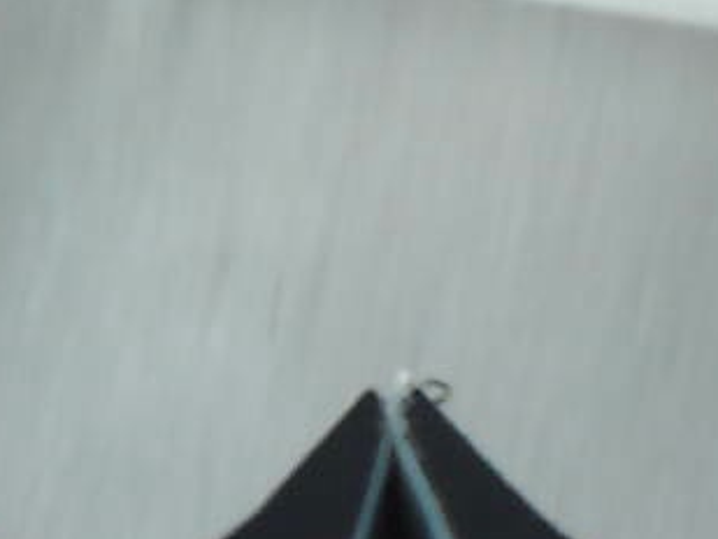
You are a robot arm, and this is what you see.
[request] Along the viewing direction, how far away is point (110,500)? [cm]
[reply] 38 centimetres
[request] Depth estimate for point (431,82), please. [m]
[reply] 0.38 metres
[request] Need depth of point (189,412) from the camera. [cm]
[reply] 38 centimetres
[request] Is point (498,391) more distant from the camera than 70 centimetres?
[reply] no
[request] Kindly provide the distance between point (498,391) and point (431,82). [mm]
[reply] 115 millimetres
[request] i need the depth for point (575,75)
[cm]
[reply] 37 centimetres
